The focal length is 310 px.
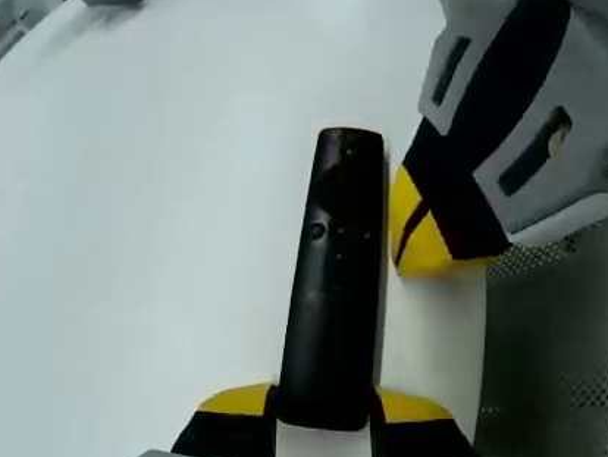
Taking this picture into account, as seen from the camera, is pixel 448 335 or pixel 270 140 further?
pixel 270 140

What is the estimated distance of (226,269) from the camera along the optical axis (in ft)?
0.512

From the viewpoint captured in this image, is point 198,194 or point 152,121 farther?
point 152,121

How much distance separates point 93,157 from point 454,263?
9.99 inches

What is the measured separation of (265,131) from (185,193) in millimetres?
65

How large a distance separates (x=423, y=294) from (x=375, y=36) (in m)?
0.241

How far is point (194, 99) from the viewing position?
8.62 inches

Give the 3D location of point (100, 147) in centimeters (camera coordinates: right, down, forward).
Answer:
(-16.6, -6.5, 20.6)

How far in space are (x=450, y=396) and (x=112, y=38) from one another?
0.514 meters

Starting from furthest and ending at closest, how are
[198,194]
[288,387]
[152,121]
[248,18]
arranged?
[248,18]
[152,121]
[198,194]
[288,387]

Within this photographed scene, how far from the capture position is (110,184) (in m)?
0.188

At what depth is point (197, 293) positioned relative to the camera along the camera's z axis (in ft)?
0.496

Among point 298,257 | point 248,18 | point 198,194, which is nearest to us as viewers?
point 298,257

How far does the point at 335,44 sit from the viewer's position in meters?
0.242

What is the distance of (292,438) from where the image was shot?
118mm

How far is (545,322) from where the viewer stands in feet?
0.429

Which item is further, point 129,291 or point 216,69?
point 216,69

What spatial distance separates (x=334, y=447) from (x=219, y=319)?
82 millimetres

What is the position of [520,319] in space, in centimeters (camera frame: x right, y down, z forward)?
(12.0, 5.1, 13.7)

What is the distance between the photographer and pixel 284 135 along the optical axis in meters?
0.194

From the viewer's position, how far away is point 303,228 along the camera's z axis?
6.15 inches

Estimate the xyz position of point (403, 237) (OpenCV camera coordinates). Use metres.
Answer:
(0.044, 0.004, 0.133)

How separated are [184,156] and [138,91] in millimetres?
113
